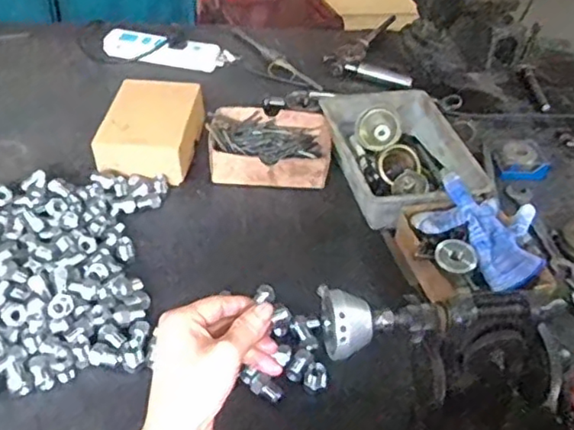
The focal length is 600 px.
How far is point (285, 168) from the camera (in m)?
0.86
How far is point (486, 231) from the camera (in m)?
0.70
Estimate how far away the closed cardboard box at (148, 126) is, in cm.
85.5
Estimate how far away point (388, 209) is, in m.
0.83
